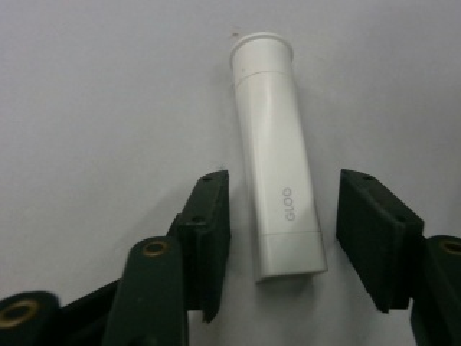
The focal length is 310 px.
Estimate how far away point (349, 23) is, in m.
0.173
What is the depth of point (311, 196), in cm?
10.0
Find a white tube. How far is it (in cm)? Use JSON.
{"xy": [290, 242], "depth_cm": 9.2}
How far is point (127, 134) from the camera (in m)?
0.126
